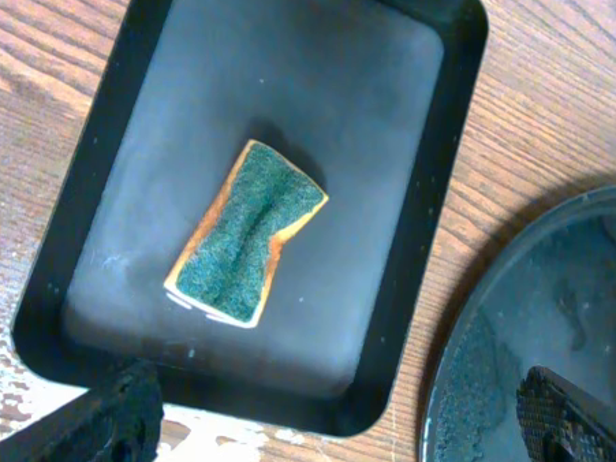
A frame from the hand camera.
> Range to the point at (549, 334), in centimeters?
around 30.8 centimeters
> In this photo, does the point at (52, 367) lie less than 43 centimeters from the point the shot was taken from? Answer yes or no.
yes
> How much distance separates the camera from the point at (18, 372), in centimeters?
around 24.2 centimeters
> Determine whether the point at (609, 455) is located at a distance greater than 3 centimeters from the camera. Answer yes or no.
yes
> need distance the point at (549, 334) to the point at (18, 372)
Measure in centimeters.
around 33.3 centimeters
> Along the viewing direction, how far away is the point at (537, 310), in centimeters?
around 30.6 centimeters
